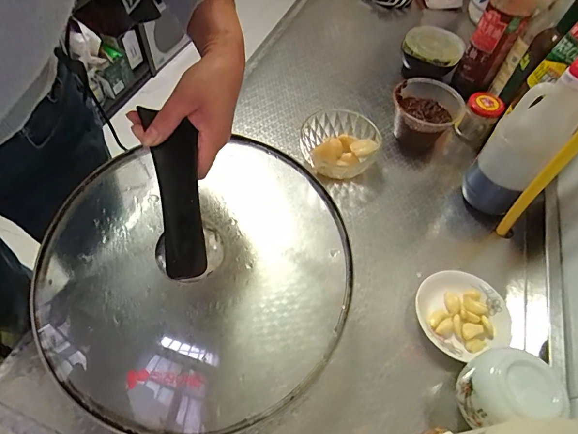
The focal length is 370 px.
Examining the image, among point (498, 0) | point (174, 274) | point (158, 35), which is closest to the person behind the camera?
point (174, 274)

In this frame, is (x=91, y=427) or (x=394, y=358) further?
(x=394, y=358)

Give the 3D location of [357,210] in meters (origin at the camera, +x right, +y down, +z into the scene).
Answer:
(0.102, -0.010, 0.550)

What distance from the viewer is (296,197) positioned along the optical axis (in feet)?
1.85

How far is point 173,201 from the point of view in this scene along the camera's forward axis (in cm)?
34.3

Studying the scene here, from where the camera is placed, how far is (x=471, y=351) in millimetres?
427

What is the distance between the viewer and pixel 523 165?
45.2 centimetres

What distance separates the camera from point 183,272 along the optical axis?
325 mm

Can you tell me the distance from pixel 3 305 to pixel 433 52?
1.06m

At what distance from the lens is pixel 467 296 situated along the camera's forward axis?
1.505 feet

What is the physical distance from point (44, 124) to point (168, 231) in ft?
0.76

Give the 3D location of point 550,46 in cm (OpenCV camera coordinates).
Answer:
(35.4, -23.1, 50.4)

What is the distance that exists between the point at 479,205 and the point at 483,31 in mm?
302

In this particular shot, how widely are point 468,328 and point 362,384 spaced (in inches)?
5.72

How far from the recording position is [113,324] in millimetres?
496

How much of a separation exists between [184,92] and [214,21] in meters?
0.08

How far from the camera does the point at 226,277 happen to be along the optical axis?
1.179 ft

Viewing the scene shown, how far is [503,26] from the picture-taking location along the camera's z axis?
575 millimetres

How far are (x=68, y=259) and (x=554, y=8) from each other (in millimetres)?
766

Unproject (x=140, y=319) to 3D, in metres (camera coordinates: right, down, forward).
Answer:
(-0.201, 0.139, 0.502)

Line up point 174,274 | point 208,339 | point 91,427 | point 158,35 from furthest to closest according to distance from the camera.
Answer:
point 158,35 > point 208,339 > point 91,427 > point 174,274

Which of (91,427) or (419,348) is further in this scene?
(419,348)

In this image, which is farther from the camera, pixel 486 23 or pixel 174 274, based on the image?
pixel 486 23
